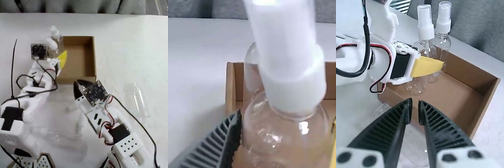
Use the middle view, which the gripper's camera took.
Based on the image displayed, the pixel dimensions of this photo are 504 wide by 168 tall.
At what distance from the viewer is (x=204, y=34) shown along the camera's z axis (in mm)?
354

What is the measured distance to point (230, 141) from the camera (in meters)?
0.104

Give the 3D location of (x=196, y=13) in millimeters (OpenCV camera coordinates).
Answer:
(-96, -122, 381)

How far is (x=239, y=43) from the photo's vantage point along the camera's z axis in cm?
33.9

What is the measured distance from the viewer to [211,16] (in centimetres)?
39.2

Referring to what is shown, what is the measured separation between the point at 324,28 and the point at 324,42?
0.132 ft

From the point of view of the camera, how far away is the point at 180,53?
1.034ft

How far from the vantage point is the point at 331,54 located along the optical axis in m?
0.318

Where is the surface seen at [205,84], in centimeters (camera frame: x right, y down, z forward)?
(-5.8, 0.1, 27.5)

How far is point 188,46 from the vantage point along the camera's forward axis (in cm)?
32.9

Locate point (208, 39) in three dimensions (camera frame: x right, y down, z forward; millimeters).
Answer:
(-68, -71, 345)

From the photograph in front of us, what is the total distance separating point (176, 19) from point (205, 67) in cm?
13.1

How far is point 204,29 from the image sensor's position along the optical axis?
14.27 inches

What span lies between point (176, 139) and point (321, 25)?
295mm

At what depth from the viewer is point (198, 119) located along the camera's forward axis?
0.780 ft

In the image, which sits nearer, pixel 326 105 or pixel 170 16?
pixel 326 105

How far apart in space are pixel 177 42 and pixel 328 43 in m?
0.233

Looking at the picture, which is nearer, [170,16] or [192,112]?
[192,112]

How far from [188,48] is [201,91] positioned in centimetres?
9.2

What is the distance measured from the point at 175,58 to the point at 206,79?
60 mm
